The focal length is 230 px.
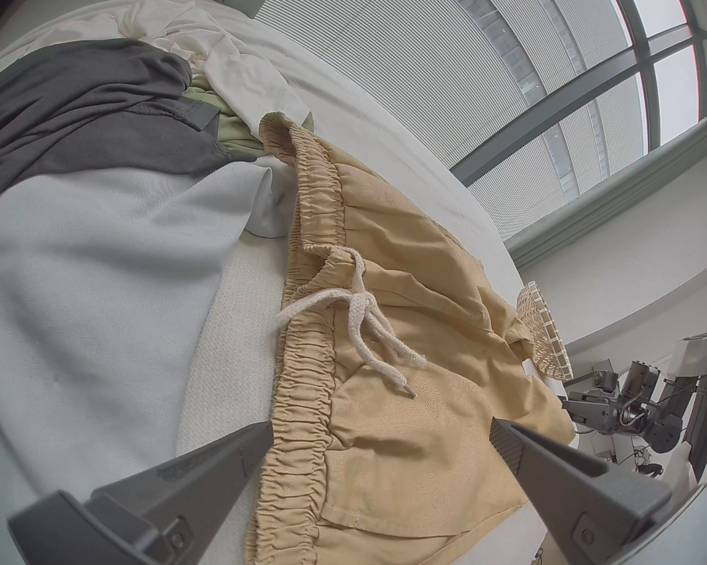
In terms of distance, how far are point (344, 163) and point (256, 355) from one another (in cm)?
14.2

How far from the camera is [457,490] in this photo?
0.405 ft

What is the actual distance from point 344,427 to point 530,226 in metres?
1.967

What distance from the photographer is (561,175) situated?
1.148m

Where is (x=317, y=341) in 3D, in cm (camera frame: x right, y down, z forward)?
(-2.1, 3.4, 13.2)

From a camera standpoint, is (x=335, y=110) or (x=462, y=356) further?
(x=335, y=110)

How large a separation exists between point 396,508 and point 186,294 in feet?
0.522

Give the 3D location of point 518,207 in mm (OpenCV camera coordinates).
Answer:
(1151, -562, 1393)

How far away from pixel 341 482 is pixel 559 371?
0.556 meters

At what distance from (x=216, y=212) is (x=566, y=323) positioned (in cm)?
215.5

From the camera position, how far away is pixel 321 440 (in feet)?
0.325

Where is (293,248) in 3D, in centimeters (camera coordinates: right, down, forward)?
(-4.1, -2.4, 16.2)

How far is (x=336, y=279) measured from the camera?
138 mm

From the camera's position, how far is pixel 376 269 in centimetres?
15.2

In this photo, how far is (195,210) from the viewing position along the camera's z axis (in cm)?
11.1

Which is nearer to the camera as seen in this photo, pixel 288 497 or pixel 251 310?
pixel 288 497

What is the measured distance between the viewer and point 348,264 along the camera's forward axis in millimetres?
138

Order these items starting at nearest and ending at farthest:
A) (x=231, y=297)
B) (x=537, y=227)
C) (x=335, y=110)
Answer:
(x=231, y=297) → (x=335, y=110) → (x=537, y=227)

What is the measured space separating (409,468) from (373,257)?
0.473 feet

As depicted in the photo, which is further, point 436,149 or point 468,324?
point 436,149

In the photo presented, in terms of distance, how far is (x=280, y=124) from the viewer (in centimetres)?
17.0

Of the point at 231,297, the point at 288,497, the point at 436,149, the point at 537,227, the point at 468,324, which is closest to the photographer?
the point at 288,497

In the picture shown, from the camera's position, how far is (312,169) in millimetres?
145
